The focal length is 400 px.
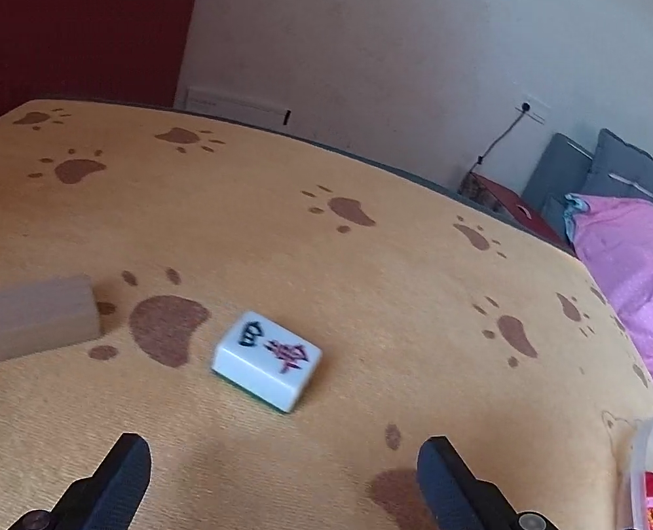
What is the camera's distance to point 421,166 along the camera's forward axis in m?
1.631

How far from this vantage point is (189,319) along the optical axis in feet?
0.606

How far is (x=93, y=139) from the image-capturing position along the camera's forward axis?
0.302m

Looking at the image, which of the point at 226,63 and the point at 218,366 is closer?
the point at 218,366

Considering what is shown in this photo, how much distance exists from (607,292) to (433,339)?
1.278m

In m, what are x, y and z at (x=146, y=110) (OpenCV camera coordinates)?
(-0.187, -0.174, 0.384)

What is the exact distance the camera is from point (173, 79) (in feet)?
4.096

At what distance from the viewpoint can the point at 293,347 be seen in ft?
0.554

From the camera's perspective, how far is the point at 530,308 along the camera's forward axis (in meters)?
0.327

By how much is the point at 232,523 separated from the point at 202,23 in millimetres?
1568

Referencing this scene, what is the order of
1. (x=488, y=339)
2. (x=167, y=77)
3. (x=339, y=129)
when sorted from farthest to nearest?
(x=339, y=129) > (x=167, y=77) > (x=488, y=339)

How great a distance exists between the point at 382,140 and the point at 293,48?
501mm

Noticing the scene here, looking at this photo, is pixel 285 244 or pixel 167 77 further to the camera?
pixel 167 77

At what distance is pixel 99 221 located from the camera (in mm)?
219

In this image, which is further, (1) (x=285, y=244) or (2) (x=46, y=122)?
(2) (x=46, y=122)

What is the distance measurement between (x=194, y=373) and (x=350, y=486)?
82 mm

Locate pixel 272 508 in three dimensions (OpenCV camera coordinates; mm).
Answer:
(-18, 89, 127)

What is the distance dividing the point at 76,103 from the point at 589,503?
1.910 feet

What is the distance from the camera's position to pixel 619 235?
1.226 metres

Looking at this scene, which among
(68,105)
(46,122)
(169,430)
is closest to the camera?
(169,430)

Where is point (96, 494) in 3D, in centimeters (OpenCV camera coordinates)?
(-4.9, 4.9, 6.6)

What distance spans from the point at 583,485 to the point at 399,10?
1.547 meters

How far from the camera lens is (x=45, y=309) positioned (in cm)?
14.1
